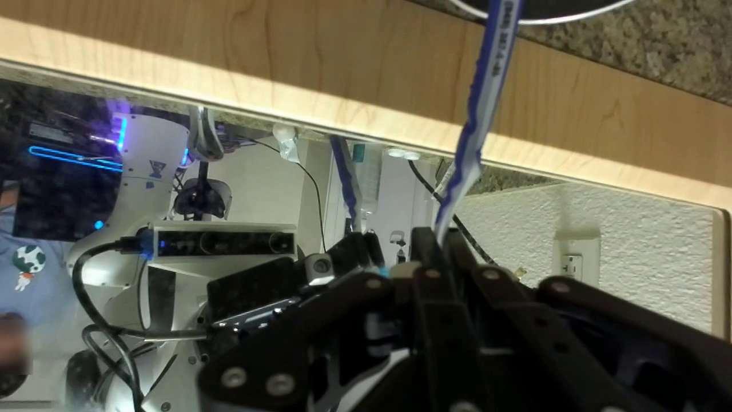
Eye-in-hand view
Comparing how far the spot at pixel [601, 170] and the spot at pixel [562, 198] are from the camera, the farther is the spot at pixel [562, 198].
Comparing how far the spot at pixel [23, 198] and the spot at pixel [532, 111] are from the camera, the farther is the spot at pixel [23, 198].
Comparing how far the spot at pixel [429, 363] and the spot at pixel [388, 41] are from the camera, the farther is the spot at pixel [388, 41].
The spot at pixel [27, 272] sits 1594 millimetres from the camera.
The spot at pixel [27, 272] and the spot at pixel [388, 41] are 1930 millimetres apart.
